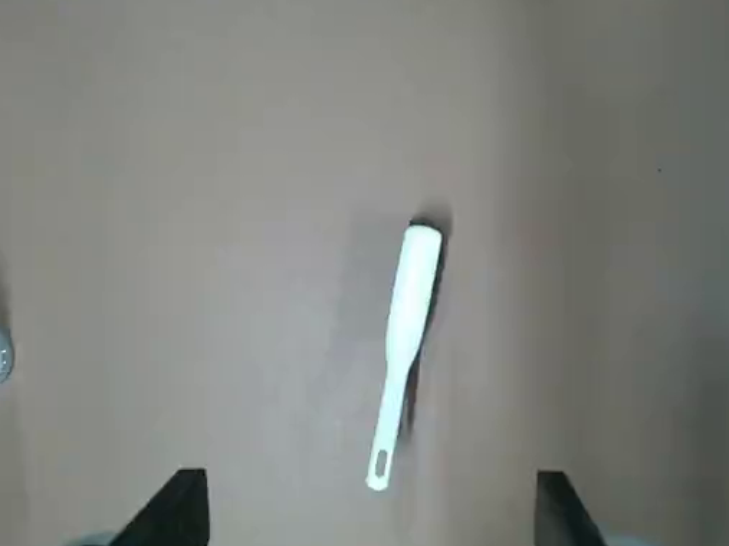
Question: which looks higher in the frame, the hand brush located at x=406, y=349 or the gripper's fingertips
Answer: The hand brush located at x=406, y=349.

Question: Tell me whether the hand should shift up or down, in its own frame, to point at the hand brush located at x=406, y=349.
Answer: Down.

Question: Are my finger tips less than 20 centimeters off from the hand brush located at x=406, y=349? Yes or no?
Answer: No.

